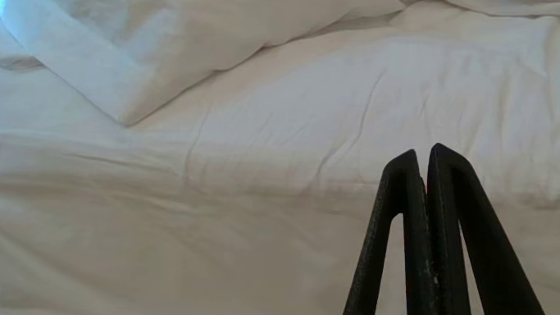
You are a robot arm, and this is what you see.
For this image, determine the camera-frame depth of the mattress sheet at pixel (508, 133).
384 millimeters
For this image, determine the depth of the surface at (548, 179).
362 millimeters
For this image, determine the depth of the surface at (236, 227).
461 millimeters
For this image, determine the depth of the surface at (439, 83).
430 millimeters
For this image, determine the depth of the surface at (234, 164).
435 millimeters
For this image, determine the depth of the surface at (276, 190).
429 millimeters
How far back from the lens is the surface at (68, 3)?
519 millimeters
